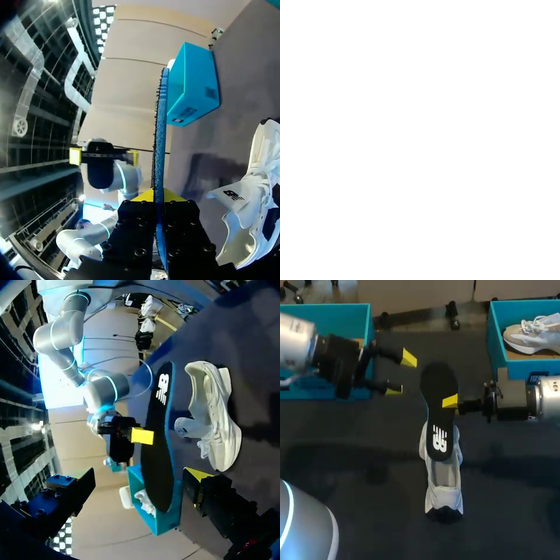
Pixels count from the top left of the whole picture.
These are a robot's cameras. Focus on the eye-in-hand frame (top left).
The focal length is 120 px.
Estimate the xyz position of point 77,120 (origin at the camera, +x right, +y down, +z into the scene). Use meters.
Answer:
(-3.270, -1.004, 5.716)

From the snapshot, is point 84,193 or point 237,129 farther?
point 84,193

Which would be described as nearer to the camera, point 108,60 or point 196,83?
point 196,83

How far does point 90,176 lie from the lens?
255mm

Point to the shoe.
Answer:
[261,187]

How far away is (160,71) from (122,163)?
72.89 inches

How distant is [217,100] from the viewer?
346 millimetres

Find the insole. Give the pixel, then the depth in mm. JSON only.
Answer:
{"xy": [160, 133], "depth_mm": 90}

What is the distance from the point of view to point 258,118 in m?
0.180

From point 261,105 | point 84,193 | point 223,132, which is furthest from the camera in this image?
point 84,193

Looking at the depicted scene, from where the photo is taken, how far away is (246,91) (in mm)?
213

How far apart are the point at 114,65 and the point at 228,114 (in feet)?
6.281

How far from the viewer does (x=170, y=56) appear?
1620mm

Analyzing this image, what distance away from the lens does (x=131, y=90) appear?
176.9cm

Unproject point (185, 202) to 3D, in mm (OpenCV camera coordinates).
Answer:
(32, 46, 78)

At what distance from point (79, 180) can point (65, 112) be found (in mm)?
3807

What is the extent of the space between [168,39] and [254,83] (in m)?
1.934

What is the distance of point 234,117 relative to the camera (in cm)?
27.1

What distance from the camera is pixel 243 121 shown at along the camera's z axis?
23.4 cm
